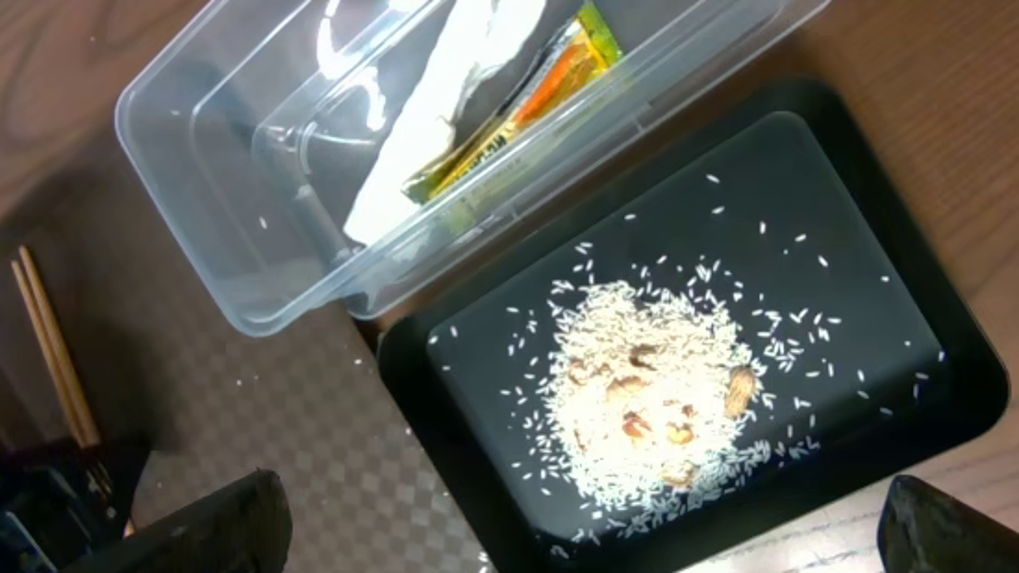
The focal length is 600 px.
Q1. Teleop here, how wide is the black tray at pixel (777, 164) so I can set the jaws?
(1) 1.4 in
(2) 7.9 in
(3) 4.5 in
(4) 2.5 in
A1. (2)

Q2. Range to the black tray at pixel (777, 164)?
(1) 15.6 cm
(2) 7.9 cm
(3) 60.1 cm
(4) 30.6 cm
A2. (4)

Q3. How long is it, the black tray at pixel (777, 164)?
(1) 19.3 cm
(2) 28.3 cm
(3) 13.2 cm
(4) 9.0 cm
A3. (2)

